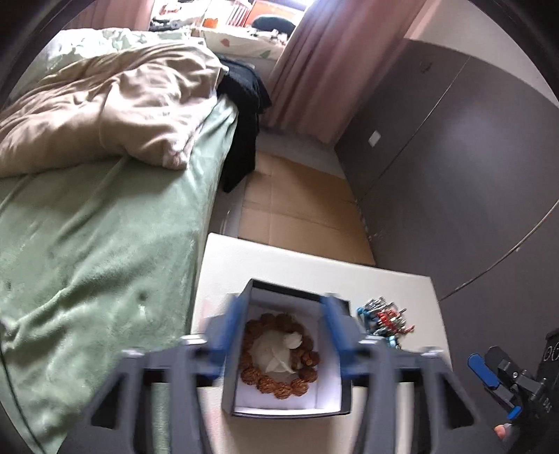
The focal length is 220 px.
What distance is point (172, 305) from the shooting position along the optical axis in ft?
0.643

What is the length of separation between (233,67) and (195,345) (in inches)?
40.95

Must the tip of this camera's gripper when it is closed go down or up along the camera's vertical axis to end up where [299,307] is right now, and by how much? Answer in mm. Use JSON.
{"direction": "down", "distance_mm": 30}

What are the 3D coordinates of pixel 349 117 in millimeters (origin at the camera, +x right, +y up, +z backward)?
(515, 945, -1361)

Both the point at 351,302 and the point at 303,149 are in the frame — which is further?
the point at 303,149

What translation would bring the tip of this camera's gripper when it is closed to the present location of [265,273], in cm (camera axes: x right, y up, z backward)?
(-1.8, -0.2, -12.6)

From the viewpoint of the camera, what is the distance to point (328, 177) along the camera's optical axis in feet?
4.355

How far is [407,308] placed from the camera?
0.310m

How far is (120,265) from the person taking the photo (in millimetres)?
182

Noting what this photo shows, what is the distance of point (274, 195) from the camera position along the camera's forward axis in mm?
1035

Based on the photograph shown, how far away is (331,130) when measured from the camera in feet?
4.712

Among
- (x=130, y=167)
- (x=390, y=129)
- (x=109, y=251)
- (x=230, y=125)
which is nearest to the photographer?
(x=109, y=251)

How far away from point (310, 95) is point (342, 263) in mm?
1384

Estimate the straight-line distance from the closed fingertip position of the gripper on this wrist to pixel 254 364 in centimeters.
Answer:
9.8

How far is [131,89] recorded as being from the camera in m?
0.270

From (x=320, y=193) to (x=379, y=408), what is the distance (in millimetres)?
1207

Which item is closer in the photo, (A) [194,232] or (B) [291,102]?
(A) [194,232]

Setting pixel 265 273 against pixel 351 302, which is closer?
pixel 265 273

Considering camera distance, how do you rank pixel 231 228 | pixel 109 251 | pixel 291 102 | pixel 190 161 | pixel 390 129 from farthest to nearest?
1. pixel 291 102
2. pixel 390 129
3. pixel 231 228
4. pixel 190 161
5. pixel 109 251

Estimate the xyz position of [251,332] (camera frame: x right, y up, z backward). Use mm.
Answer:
(-29, -86, -193)

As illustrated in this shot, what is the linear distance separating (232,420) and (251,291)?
130 mm

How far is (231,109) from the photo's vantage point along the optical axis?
1.678 feet

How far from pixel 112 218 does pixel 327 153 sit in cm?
160.3

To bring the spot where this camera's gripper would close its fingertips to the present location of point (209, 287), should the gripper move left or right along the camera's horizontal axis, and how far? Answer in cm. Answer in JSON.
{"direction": "left", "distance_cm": 7.6}

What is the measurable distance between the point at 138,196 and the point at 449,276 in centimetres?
90.5

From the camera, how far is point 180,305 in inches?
7.99

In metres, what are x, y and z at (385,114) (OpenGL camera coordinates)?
(0.650, 0.798, -1.045)
